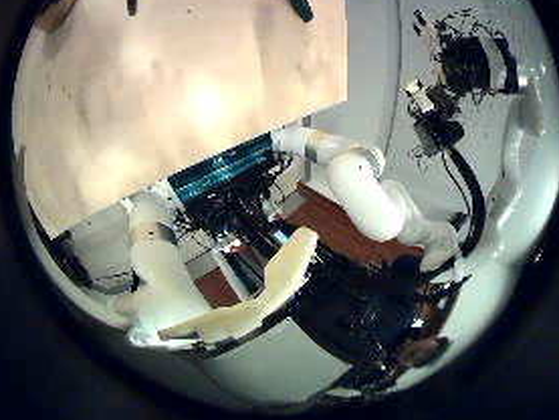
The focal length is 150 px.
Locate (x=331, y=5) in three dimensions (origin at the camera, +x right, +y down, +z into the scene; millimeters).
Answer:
(185, -642, 164)

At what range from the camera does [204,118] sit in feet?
0.818

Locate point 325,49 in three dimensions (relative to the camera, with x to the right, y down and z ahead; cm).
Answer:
(15.9, -49.9, 29.0)

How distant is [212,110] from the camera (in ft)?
0.812

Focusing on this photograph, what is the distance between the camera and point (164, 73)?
14.8 centimetres

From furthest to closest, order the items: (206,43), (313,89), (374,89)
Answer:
(374,89) → (313,89) → (206,43)

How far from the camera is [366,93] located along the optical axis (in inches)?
29.24

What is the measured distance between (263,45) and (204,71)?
0.510ft

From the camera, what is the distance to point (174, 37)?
108 mm

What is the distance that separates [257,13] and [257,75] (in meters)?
0.154

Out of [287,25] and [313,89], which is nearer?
[287,25]

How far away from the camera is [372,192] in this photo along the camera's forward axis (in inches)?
9.68

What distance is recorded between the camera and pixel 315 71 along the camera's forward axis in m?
0.329

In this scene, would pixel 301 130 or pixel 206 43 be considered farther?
pixel 301 130

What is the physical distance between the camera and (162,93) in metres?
0.172

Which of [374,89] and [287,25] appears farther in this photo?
[374,89]

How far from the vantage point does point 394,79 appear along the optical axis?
54.0 cm

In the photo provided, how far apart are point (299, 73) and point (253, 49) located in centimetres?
16.7

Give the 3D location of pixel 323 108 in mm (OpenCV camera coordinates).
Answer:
(168, -358, 456)

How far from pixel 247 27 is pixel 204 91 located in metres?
0.173

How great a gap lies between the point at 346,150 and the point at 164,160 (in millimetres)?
393

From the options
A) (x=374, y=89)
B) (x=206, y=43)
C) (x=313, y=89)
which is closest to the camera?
(x=206, y=43)

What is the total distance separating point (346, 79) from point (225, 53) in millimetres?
543
